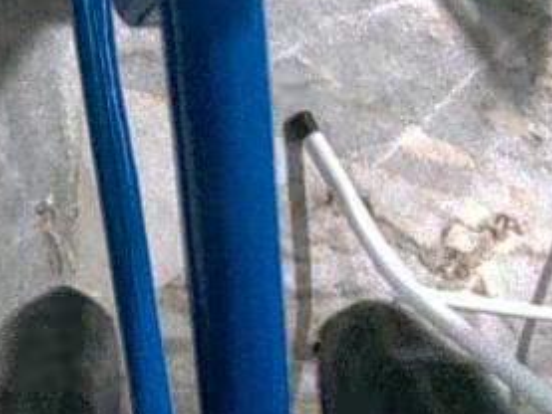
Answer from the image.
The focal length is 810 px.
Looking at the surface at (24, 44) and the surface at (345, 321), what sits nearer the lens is the surface at (345, 321).
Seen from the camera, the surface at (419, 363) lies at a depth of 8.8 centimetres.
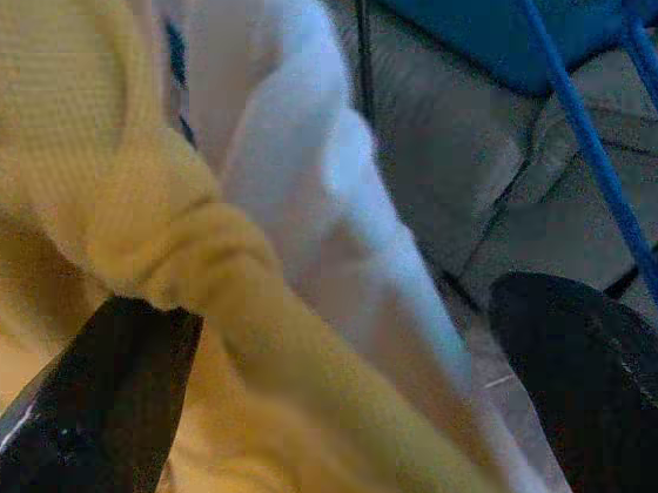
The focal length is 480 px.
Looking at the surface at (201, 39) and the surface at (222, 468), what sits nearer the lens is the surface at (201, 39).
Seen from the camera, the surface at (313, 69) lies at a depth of 9.3 centimetres.
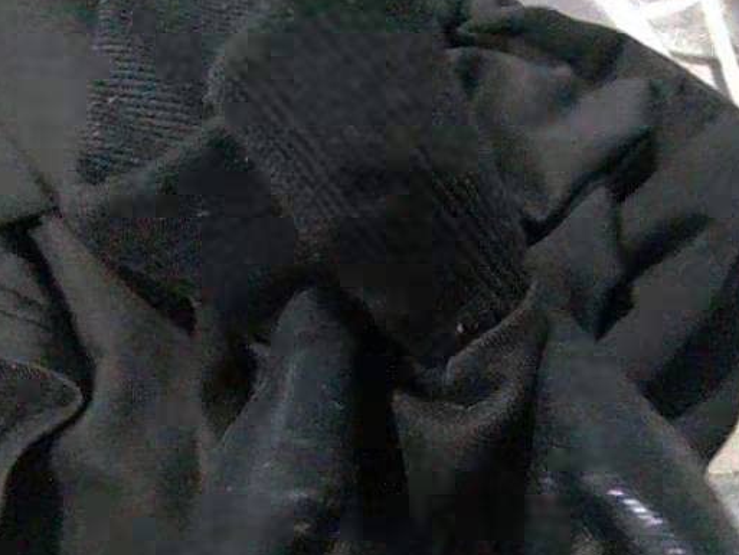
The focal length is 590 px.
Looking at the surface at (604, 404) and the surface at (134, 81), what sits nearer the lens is the surface at (604, 404).
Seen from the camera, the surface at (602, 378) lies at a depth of 6.8 centimetres.
